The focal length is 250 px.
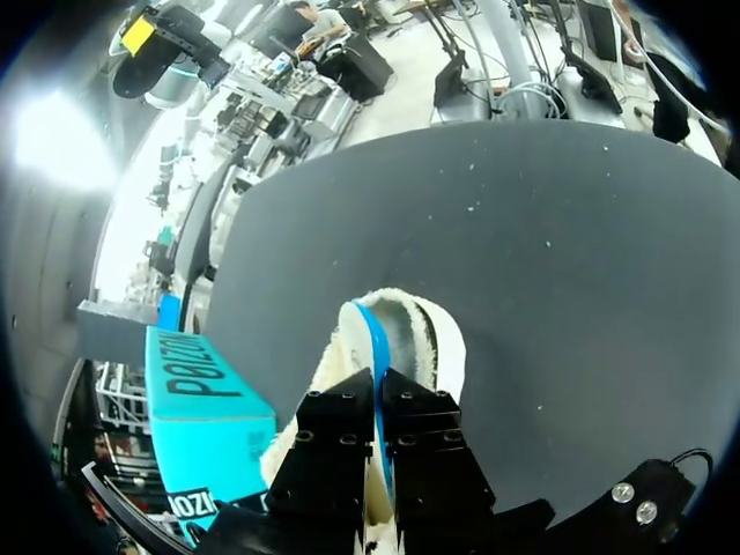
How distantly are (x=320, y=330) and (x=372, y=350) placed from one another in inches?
5.40

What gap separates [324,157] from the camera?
325mm

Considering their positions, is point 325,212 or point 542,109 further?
point 542,109

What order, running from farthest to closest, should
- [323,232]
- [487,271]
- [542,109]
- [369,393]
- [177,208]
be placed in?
[177,208] > [542,109] > [323,232] > [487,271] > [369,393]

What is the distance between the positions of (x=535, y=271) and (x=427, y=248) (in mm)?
85

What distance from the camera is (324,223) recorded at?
0.274 metres

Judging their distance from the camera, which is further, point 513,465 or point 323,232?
point 323,232

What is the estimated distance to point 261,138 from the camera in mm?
2411

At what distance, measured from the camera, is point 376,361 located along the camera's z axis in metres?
0.107

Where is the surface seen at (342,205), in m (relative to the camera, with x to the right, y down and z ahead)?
(-0.037, -0.088, 0.263)

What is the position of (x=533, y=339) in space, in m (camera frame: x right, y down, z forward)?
(0.097, 0.034, 0.125)

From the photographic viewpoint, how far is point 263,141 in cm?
244.2

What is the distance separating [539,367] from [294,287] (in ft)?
0.845

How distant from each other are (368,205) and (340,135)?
5.832 ft

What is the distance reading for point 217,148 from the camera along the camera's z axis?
290.9 centimetres

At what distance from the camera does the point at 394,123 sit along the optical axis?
4.579 feet

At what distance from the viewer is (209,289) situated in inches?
40.16

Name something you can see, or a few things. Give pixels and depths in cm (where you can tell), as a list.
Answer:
- thin blue insole (368,335)
- shoe (438,345): 11.1 cm
